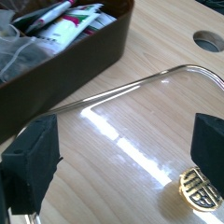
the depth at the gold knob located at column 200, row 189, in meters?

0.161 m

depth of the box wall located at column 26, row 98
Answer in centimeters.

16.9 cm

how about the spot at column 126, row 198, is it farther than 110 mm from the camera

Yes

